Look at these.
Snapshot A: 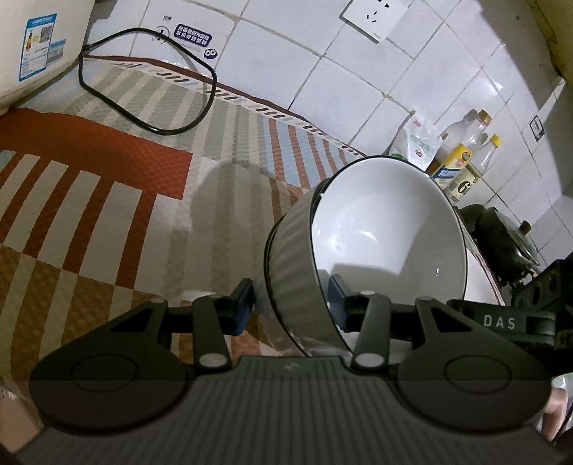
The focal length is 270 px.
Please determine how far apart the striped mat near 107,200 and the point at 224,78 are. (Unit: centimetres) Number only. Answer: 31.4
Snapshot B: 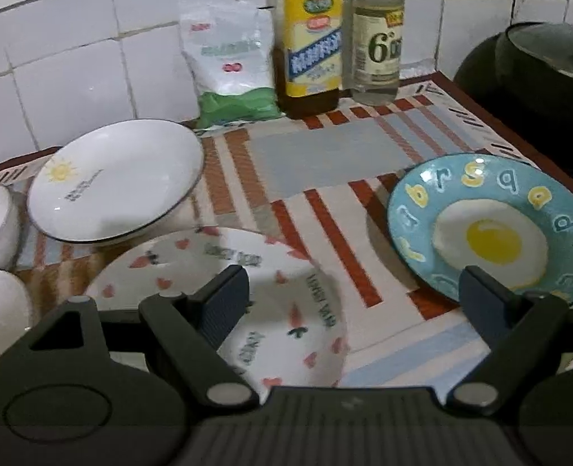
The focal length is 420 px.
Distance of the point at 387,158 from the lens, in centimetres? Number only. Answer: 44.7
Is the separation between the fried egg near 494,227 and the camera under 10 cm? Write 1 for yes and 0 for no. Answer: 0
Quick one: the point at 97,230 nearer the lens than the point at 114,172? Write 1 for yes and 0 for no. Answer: 1
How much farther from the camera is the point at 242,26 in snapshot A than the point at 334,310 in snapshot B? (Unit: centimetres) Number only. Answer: 4.9
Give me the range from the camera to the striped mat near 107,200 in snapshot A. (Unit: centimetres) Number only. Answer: 17.2
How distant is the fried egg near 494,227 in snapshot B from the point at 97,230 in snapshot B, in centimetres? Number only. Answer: 37.9
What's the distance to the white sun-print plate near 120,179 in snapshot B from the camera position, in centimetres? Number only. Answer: 44.5
